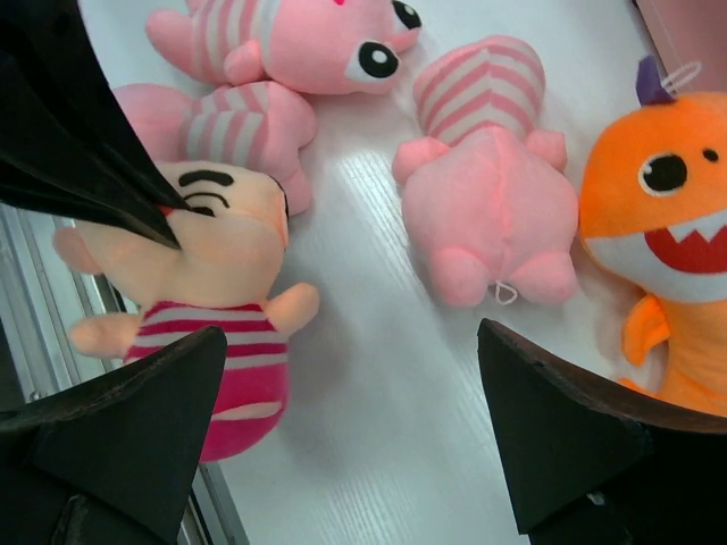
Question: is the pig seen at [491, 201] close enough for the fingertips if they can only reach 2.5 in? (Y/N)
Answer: N

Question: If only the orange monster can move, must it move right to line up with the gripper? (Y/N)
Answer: N

